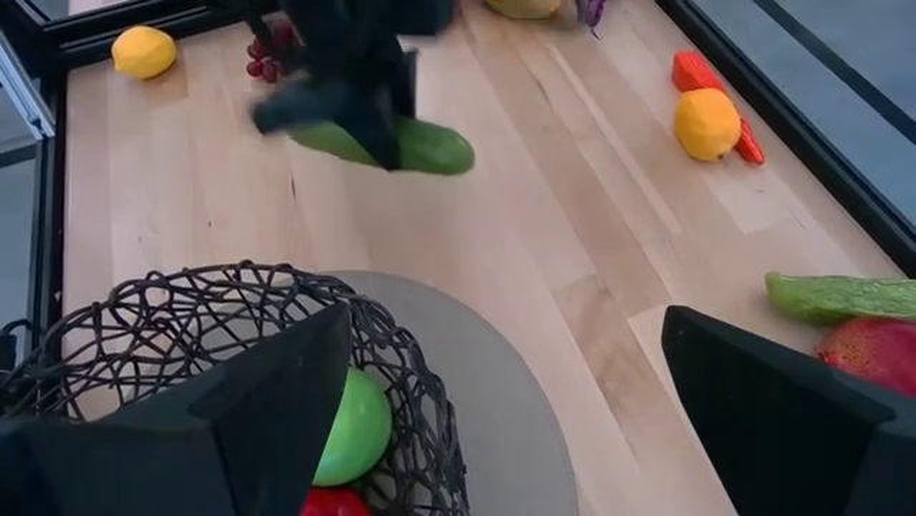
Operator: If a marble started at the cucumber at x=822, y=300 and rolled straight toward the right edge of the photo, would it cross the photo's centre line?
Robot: no
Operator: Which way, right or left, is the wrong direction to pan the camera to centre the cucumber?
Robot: left
